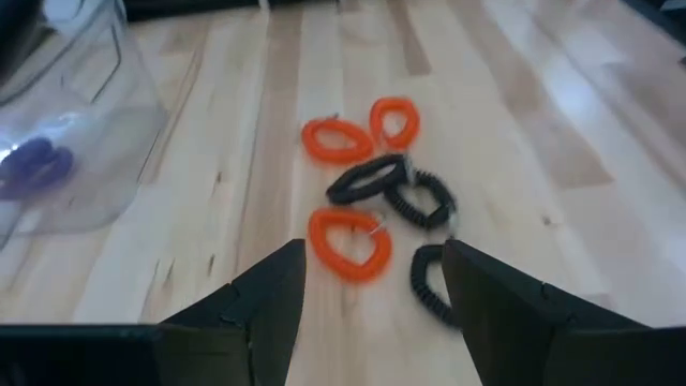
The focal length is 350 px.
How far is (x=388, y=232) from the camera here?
0.23m

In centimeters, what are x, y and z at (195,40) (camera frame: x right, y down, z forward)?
(-19.2, -20.0, 44.2)

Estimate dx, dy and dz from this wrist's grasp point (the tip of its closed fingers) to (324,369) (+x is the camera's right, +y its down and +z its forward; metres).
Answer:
(-0.021, 0.072, 0.072)

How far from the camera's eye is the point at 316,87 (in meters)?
0.35

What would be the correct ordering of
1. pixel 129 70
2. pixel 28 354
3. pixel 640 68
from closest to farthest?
pixel 28 354
pixel 129 70
pixel 640 68

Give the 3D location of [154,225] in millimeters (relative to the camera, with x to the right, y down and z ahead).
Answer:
(-140, 22, 254)

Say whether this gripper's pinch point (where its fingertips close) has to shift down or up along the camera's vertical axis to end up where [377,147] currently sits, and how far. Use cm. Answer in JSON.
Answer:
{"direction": "up", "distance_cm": 5.8}

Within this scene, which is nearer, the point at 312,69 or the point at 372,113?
the point at 372,113

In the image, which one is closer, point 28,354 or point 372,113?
point 28,354

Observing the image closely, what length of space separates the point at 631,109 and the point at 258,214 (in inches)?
12.30

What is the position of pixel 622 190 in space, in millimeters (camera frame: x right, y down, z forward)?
(189, -4, 234)

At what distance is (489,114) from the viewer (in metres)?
0.30

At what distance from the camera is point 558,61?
13.23 inches

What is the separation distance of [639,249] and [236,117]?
1.061 ft

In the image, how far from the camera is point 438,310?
0.615 ft

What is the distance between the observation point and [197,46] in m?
0.43

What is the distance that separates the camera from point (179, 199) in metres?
0.27

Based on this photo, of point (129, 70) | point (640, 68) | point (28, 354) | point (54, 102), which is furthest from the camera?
point (640, 68)

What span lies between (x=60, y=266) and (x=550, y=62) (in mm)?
449

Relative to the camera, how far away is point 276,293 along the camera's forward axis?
73mm

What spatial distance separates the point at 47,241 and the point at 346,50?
1.063 feet

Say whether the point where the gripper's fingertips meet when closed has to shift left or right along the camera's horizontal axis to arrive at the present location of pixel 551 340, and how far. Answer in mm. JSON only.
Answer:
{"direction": "right", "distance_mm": 26}

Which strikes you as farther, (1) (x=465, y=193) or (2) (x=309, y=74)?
(2) (x=309, y=74)

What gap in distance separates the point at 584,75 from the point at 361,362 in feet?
1.06

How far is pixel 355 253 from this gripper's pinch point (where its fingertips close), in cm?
11.6

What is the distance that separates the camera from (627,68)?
319 mm

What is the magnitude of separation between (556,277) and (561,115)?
155 millimetres
